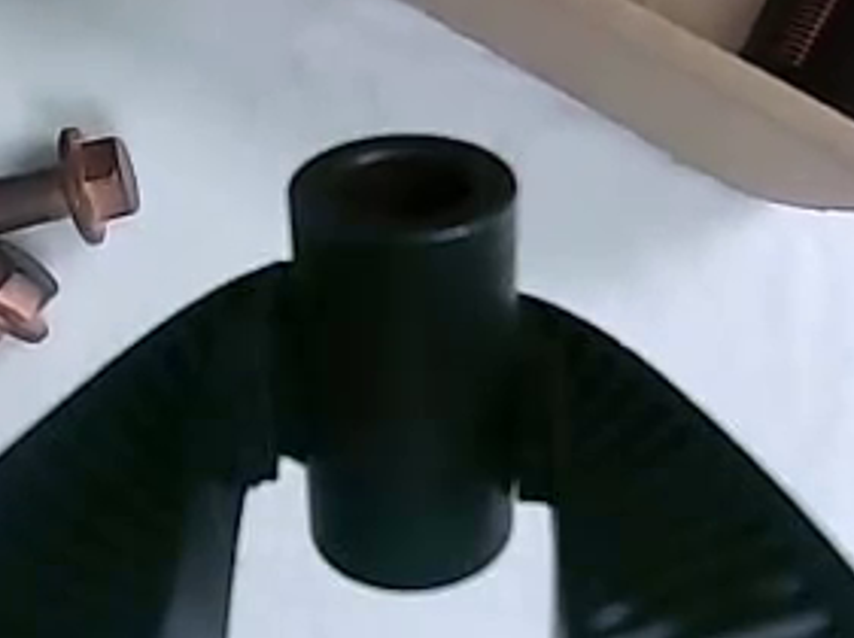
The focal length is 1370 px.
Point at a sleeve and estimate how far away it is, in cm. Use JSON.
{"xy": [402, 417], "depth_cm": 12.3}
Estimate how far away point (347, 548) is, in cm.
13.3
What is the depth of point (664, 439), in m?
0.113
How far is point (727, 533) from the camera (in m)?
0.100
